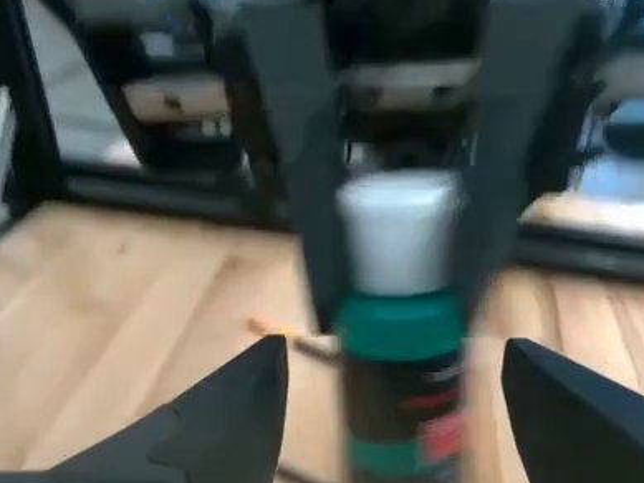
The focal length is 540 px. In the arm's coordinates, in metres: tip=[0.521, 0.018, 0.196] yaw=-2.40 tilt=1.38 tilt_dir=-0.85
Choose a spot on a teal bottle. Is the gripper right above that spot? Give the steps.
Teal bottle: pixel (399, 391)
Spot straight below the gripper: (404, 384)
Offset right in the image ≈ -0.001 m
Offset up in the image ≈ -0.002 m
Image right, in the arm's axes = (cos(yaw), sin(yaw)) = (cos(-2.40), sin(-2.40)) = (-0.737, -0.675)
Image up, in the arm's axes = (-sin(yaw), cos(yaw)) = (0.675, -0.737)
Move = offset right · image right + offset up · image up = -0.001 · (-0.737, -0.675) + (-0.002) · (0.675, -0.737) = (-0.001, 0.002) m
Target = tip + move = (0.521, 0.018) + (-0.001, 0.002) = (0.520, 0.020) m
Length of the move = √((-0.001)² + 0.002²) = 0.002 m
Lined up (within 0.02 m)? 0.002 < 0.02, so yes
